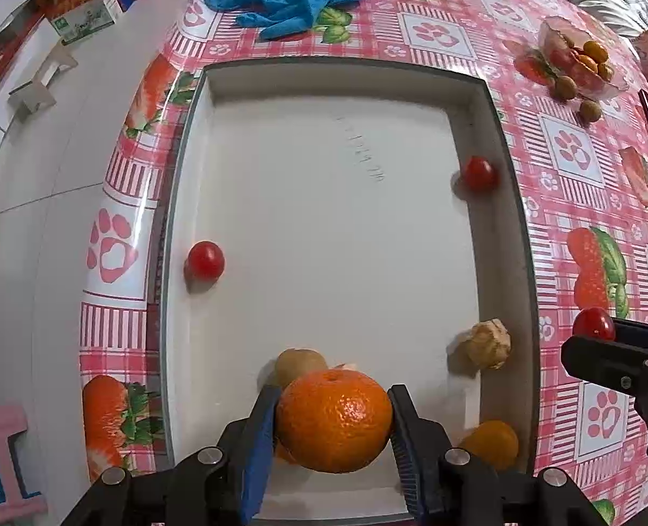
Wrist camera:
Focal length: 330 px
the peeled pale fruit at 489,343 camera distance: 17.0 cm
d(the brown longan at 299,363, the white tray at 331,66): 20.3 cm
the brown longan at 299,363 distance from viewpoint: 16.5 cm
camera-to-white tray at 331,66 distance: 21.2 cm
nearer to lens (the orange mandarin at 334,419 / the point at 487,323): The orange mandarin at 334,419
the point at 156,446 depth value: 16.9 cm
distance camera to the point at 112,429: 15.4 cm
d(the orange mandarin at 334,419, the peeled pale fruit at 489,343): 12.2 cm
